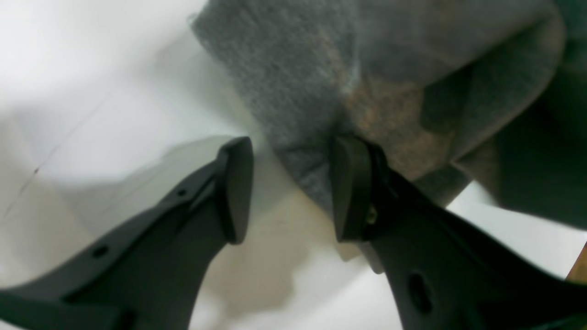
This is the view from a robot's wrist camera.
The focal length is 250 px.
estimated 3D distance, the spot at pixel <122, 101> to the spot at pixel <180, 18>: 4.3 cm.
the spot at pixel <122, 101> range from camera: 10.5 cm.
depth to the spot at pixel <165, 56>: 10.6 cm.
